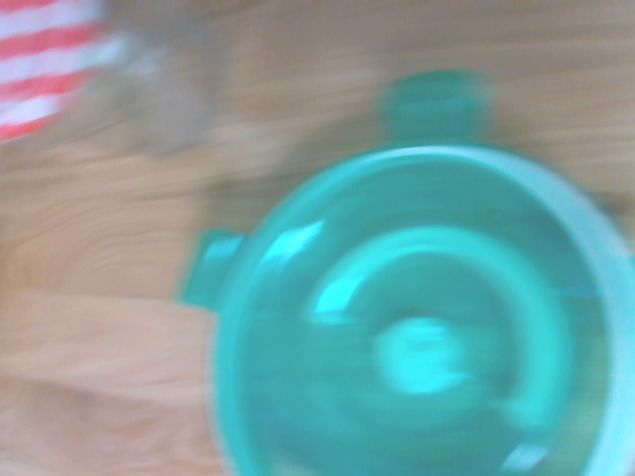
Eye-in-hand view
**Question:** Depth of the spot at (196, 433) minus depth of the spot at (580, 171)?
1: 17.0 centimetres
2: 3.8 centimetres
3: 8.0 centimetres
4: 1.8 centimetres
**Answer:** 3

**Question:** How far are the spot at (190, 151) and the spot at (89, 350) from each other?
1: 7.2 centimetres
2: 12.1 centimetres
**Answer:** 2

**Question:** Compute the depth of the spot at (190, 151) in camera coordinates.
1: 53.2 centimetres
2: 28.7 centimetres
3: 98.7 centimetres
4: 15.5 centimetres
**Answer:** 2

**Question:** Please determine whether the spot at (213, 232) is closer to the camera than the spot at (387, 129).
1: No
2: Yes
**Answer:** 1

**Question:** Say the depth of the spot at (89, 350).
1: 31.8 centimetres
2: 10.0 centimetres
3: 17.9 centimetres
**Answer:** 1

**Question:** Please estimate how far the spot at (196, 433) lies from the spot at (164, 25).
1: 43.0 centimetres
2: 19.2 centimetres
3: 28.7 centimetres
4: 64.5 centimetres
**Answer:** 2

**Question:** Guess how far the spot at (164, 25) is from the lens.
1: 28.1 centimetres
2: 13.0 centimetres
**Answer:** 1

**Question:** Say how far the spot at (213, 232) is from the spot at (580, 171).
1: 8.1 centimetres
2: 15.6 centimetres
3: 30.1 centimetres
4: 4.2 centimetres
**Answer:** 2

